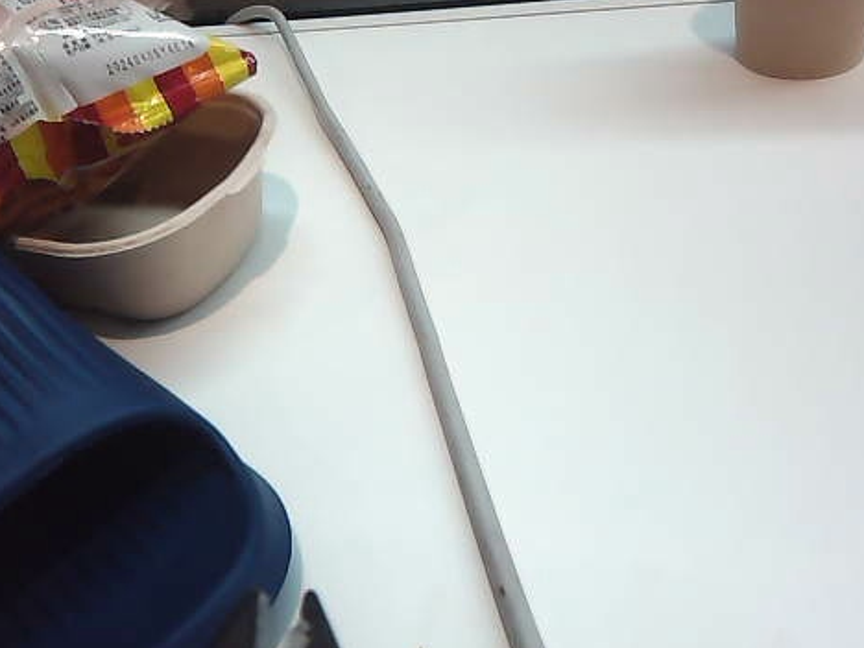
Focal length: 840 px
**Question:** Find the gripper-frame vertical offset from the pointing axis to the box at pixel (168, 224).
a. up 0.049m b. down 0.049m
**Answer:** b

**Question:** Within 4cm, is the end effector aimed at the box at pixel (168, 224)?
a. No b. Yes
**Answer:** a

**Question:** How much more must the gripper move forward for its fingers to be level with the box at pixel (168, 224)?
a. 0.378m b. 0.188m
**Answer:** b

